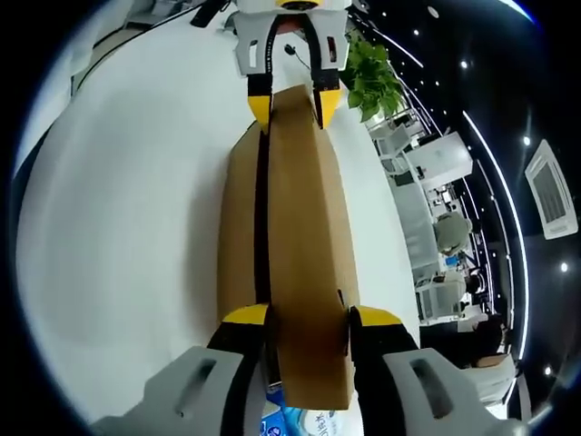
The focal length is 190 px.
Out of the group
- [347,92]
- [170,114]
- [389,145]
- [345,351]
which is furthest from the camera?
[389,145]

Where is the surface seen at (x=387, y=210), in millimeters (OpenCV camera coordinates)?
(390, -49, 810)

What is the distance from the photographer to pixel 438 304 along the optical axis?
161.1cm

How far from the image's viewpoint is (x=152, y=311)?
0.135 meters

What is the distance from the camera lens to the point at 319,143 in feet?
0.493

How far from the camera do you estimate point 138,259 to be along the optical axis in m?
0.143

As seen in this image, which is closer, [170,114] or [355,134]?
[170,114]

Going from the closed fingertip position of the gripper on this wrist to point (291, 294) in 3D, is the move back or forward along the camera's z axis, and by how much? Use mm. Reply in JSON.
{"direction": "back", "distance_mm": 22}

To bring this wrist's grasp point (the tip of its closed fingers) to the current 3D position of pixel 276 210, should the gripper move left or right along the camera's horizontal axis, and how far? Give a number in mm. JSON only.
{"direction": "left", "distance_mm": 28}

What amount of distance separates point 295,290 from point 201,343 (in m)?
0.156

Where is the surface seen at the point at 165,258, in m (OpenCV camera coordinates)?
(-0.147, 0.041, 0.167)

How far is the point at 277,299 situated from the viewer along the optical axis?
0.107 meters

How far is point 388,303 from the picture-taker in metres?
0.536

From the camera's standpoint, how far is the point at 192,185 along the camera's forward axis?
215 millimetres

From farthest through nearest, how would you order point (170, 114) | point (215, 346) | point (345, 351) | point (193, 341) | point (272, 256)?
point (170, 114) > point (193, 341) > point (272, 256) > point (345, 351) > point (215, 346)

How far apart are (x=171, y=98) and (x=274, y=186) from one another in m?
0.270

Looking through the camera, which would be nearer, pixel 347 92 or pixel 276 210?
pixel 276 210

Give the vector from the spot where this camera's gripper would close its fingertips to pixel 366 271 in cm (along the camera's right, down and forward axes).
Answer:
(16.1, 7.7, 34.8)

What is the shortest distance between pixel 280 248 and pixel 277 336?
0.055 meters

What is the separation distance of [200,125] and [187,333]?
29.0 cm

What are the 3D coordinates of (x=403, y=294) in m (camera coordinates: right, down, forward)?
(0.429, 0.310, 0.682)

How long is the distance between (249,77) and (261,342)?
0.194 m

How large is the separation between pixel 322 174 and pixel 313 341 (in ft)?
0.349

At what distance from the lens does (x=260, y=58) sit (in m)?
0.118

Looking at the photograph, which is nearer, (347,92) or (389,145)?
(347,92)

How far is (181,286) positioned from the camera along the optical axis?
0.171 meters

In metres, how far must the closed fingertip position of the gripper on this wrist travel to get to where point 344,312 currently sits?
0.034
